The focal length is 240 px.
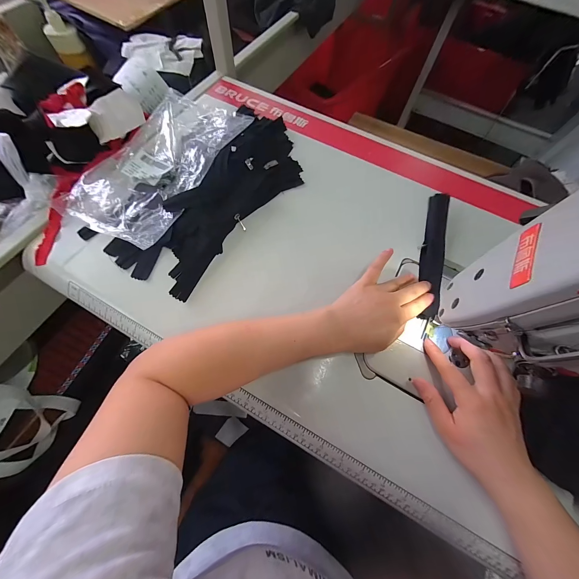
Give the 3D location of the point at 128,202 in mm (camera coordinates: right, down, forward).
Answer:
(-243, -130, 366)

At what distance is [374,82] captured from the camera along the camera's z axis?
1477 mm

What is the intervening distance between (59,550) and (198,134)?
48.9cm

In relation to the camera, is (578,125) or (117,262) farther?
(578,125)

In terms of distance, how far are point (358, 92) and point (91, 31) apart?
4.752 ft

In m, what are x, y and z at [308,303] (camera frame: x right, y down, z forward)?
(0.031, 0.022, 0.396)

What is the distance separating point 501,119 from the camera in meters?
1.286

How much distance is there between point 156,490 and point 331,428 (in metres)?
0.224

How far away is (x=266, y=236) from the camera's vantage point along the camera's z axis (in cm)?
39.3

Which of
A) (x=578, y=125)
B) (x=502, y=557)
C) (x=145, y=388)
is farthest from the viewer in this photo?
(x=578, y=125)

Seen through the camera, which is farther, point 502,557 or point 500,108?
point 500,108

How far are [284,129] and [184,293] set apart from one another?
363 mm

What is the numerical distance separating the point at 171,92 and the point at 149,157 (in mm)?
159

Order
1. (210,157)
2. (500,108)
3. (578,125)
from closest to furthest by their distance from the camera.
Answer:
1. (210,157)
2. (578,125)
3. (500,108)

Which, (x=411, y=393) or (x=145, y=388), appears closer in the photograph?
(x=145, y=388)

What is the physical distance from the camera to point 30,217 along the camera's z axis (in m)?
0.363

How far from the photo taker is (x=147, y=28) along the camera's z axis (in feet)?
2.120

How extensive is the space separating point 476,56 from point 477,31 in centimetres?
10.7

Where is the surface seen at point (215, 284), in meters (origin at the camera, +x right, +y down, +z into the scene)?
(-0.110, -0.008, 0.359)

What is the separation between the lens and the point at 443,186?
44.9 centimetres

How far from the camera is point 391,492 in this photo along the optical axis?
0.272 m

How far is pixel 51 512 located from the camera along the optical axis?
136mm

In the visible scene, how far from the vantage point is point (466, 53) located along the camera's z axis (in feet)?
4.598
